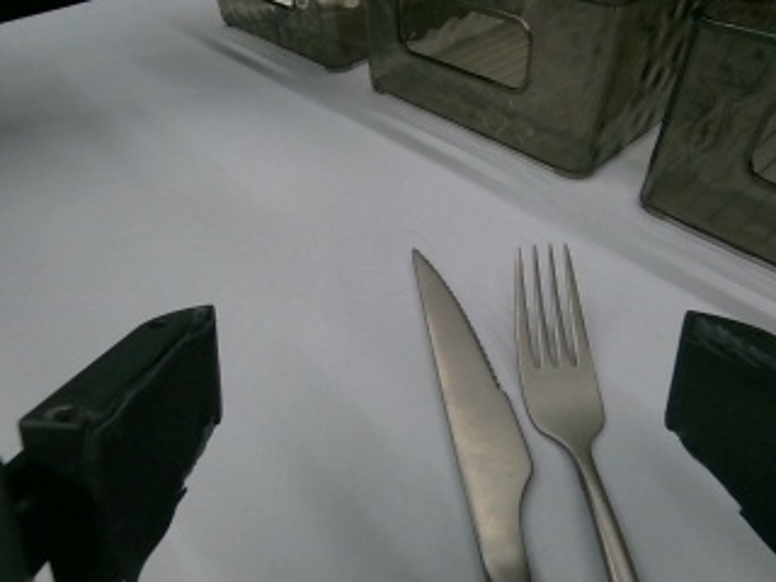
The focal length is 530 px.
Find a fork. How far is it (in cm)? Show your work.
Location: (561, 374)
Endpoints: (535, 424), (602, 411)
Apparent size = sqrt((602 - 535)**2 + (424 - 411)**2) = 68 px
Real size ~ 2.1 cm
Depth = focal length * real size / apparent size = 530 * 2.1 / 68 = 16.4 cm
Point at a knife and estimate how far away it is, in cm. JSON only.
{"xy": [476, 413], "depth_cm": 16.2}
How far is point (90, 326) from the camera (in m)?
0.204
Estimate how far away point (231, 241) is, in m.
0.231
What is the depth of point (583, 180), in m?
0.236
